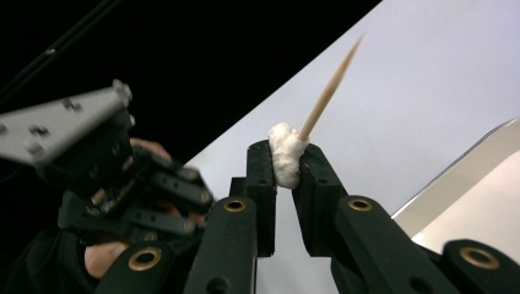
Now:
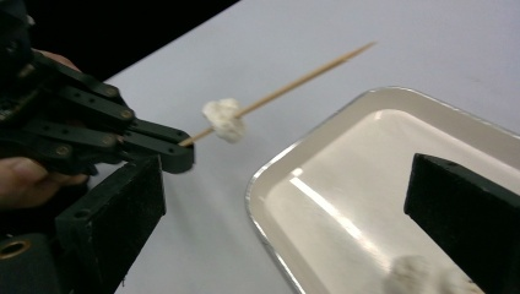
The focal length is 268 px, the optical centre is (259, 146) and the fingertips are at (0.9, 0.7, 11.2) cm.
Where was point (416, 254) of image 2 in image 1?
out of view
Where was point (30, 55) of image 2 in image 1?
[130, 151]
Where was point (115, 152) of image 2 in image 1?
[195, 235]
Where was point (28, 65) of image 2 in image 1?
[130, 157]
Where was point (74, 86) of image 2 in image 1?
[162, 171]
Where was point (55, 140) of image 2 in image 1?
[144, 227]
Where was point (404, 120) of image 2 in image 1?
out of view
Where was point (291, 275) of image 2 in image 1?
out of view
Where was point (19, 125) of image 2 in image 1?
[118, 214]
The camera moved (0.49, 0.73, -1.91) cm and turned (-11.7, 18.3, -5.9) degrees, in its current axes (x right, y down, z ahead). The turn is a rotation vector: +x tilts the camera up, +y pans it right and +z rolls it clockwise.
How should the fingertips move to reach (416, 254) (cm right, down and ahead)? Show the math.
Match in image 1: out of view, so can't triangulate
Depth ≈ 14.4 cm
Right of the camera = (x - centre x) · depth / focal length = (416 - 259) · 14.4 / 268 = 8.4 cm
Down from the camera = (y - centre y) · depth / focal length = (254 - 146) · 14.4 / 268 = 5.8 cm
From the fingertips = (right, down, depth) - fingertips = (8.4, 5.8, 14.4) - (0.9, 0.7, 11.2) = (7.5, 5.1, 3.2) cm
Would closing now pinch that exact spot? no
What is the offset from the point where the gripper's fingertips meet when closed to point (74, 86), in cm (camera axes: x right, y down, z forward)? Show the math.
Match in image 1: (162, 171)
Lens distortion: small, but the point shifts too little to triangulate reliably
Depth ≈ 16.3 cm
Right of the camera ≈ -11.4 cm
Down from the camera ≈ -3.7 cm
From the fingertips = (right, down, depth) - fingertips = (-11.4, -3.7, 16.3) - (0.9, 0.7, 11.2) = (-12.3, -4.4, 5.1) cm
Would closing now pinch that exact spot? no
